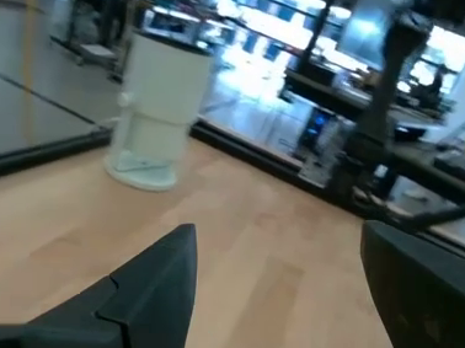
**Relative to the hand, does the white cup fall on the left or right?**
Left

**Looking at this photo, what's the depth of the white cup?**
50.3 cm

